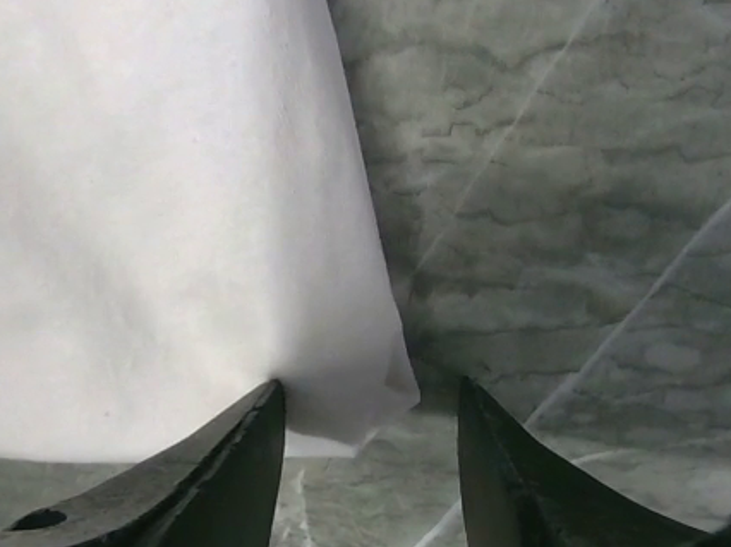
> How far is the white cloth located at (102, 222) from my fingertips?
66 millimeters.
